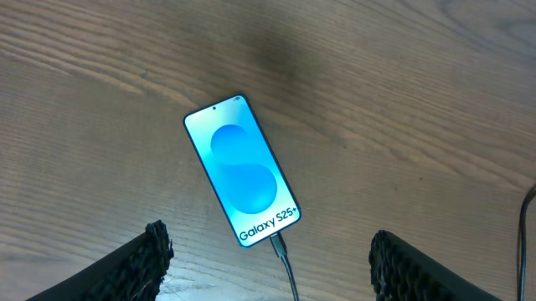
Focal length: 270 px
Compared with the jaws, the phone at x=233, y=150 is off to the left.
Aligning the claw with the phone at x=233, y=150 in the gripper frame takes 4.1cm left and 5.9cm down.
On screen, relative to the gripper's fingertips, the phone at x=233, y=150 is higher.
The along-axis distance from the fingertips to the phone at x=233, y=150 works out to 19.9cm.
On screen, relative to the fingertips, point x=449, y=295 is lower.
